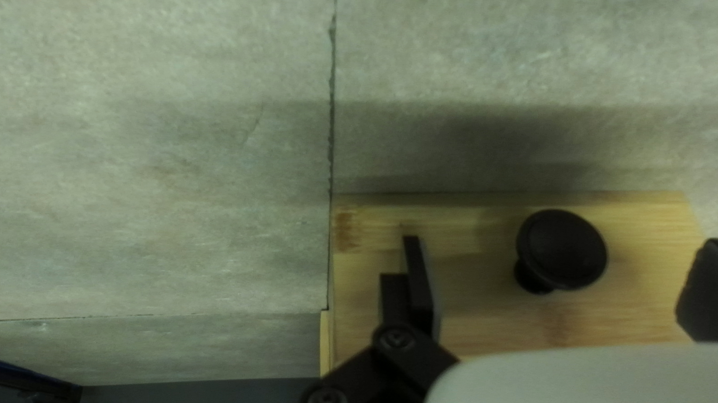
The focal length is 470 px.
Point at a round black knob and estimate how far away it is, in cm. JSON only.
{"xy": [562, 251], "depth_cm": 15.9}
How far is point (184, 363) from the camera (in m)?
0.497
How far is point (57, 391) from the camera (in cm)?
54.4
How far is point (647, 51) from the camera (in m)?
0.131
